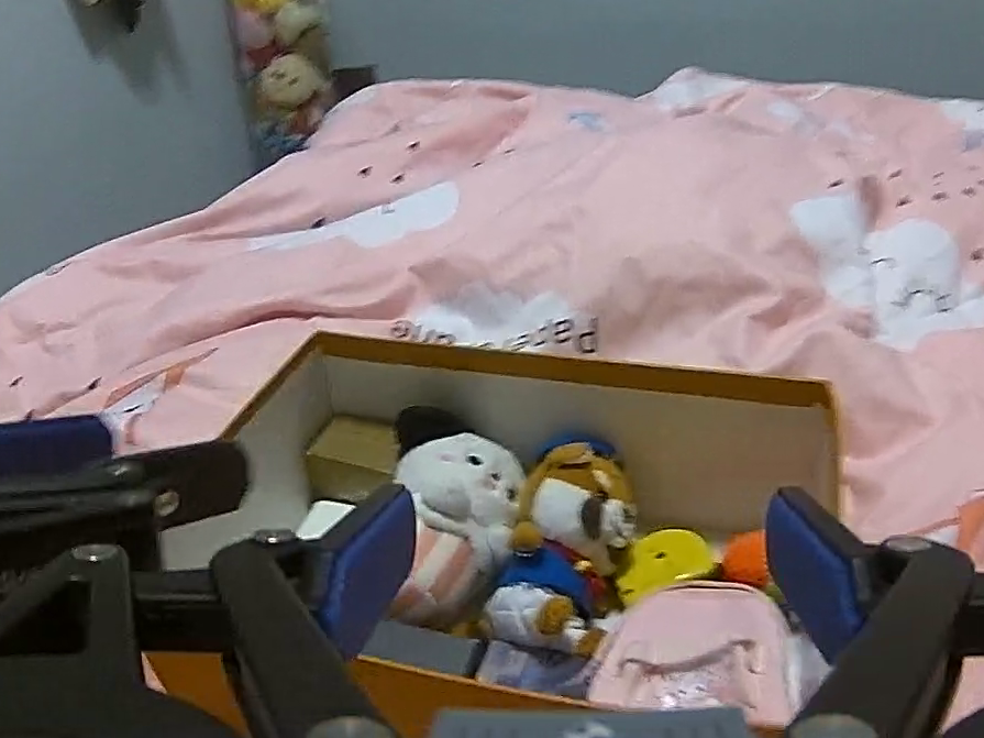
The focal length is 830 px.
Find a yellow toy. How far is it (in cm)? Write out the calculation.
Location: (665, 560)
Endpoints: (617, 579), (708, 544)
Size in the image = √((708 - 617)² + (579 - 544)²) = 97 px
True size ≈ 5.2 cm
Distance from the camera = focal length × true size / size in the image = 830 × 5.2 / 97 = 44.5 cm
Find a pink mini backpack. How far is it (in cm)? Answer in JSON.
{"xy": [703, 643], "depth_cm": 33.5}
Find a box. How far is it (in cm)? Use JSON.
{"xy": [708, 440], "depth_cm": 44.6}
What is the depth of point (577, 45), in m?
2.071
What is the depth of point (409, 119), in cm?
106.5
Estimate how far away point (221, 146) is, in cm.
208.3
